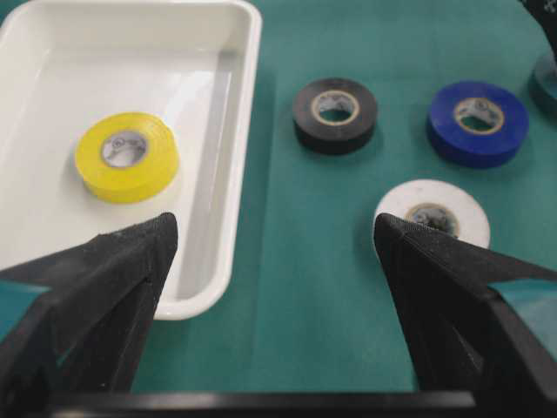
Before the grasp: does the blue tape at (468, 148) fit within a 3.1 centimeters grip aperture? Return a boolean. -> False
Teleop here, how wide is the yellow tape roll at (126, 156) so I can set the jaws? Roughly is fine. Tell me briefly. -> 7 centimeters
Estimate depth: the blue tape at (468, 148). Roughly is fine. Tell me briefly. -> Looks like 41 centimeters.
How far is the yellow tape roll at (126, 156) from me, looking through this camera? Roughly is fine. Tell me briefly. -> Close to 43 centimeters.
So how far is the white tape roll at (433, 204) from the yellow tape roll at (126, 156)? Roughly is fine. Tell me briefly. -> ~23 centimeters
